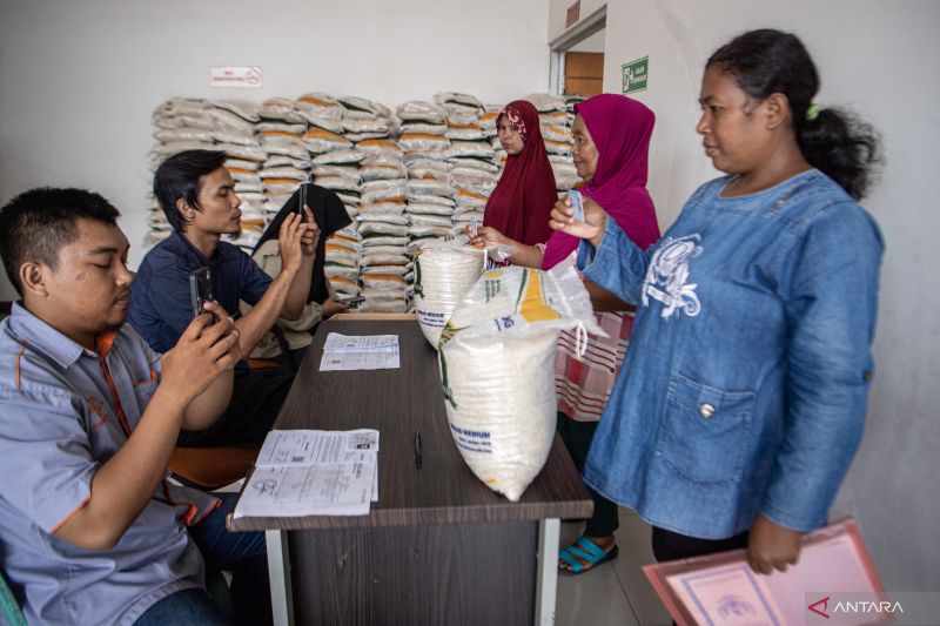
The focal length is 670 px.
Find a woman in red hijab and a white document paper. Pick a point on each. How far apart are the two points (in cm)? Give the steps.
Woman in red hijab: pixel (602, 358), depth ≈ 203.9 cm
White document paper: pixel (313, 475), depth ≈ 123.5 cm
Gap in the image plane ≈ 71.4 cm
Depth gap = 203.9 - 123.5 = 80.4 cm
Total distance = √(gap in the image plane² + depth gap²) = √(71.4² + 80.4²) = 107.5 cm
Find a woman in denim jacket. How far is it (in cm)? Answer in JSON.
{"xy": [745, 317], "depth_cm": 117.0}
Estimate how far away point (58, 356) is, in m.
1.243
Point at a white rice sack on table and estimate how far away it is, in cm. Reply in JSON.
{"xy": [509, 369], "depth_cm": 110.2}
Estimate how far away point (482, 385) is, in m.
1.111
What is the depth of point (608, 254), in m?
1.486
